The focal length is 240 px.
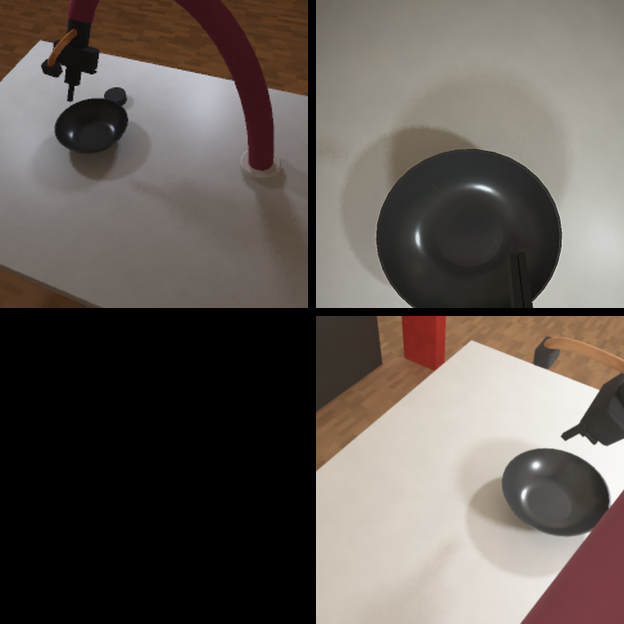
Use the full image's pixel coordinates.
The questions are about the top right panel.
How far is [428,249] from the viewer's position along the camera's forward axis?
0.821 ft

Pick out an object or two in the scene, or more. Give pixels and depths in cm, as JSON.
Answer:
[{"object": "bowl", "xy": [467, 235], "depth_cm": 25.4}]

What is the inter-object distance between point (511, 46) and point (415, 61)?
0.118 metres

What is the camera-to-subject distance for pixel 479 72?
0.271m

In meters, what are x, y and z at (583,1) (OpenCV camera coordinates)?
(0.165, -0.239, 0.285)

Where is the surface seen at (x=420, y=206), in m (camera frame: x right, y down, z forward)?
(-0.053, 0.055, 0.246)

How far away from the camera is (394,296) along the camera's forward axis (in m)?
0.250

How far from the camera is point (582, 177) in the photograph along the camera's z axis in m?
0.266

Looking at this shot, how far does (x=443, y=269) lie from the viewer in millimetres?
249

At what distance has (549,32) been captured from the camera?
0.912 feet

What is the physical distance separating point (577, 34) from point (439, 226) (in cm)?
30.7

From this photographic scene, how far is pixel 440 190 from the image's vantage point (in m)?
0.250

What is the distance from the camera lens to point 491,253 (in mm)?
253

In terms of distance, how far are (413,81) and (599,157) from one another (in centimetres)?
24.4
